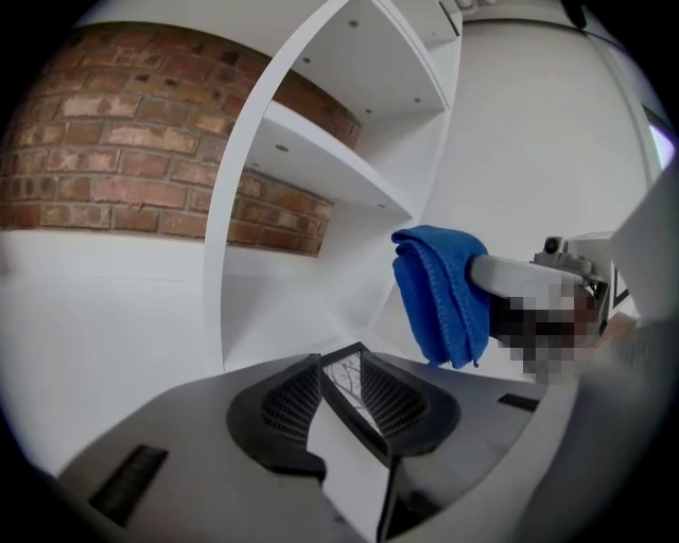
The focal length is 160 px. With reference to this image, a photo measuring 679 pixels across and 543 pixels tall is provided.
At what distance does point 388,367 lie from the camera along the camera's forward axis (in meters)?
0.076

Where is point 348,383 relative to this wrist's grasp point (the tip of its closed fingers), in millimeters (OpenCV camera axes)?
(2, 88, 67)

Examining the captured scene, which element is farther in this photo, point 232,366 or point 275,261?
point 275,261

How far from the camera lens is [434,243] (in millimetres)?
102

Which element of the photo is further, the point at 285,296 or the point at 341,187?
the point at 285,296

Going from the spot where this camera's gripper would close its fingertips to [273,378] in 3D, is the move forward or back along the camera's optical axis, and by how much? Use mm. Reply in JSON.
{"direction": "back", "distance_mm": 44}

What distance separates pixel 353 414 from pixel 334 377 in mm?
53

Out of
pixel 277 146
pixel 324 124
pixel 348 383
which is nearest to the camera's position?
pixel 277 146

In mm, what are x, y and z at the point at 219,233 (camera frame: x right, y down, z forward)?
(-86, -27, 96)

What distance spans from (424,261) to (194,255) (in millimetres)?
380

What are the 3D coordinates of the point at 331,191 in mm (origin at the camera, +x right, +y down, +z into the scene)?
(-18, -157, 294)

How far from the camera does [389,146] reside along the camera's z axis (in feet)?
0.963

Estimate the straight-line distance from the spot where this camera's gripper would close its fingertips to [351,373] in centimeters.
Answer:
11.9

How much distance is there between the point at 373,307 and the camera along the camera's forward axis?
0.312 metres

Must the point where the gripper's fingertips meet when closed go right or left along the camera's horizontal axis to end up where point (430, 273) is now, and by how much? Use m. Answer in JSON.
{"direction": "right", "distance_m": 0.052}

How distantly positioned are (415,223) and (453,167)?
0.345 metres

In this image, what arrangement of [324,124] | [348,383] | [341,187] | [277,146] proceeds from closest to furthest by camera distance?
[277,146], [348,383], [341,187], [324,124]

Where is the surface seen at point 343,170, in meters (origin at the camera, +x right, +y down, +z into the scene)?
(0.003, -0.111, 0.159)

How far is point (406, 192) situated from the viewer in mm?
271

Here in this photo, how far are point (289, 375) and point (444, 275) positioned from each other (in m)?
0.113

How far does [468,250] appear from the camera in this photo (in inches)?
3.93

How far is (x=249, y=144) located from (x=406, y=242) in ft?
0.436

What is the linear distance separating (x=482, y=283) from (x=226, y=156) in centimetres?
19.3

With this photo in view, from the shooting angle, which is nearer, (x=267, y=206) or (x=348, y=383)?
(x=348, y=383)

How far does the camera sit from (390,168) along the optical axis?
0.294 meters

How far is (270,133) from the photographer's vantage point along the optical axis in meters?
0.103

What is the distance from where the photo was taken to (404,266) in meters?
0.115
